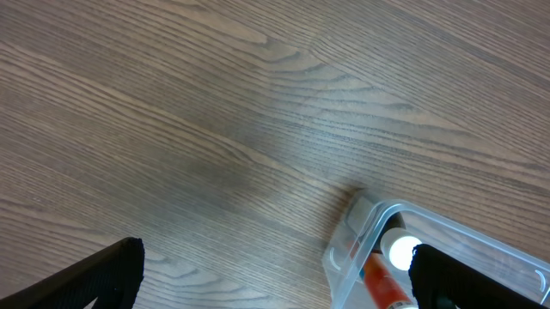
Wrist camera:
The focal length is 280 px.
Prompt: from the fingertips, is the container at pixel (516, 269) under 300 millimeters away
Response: no

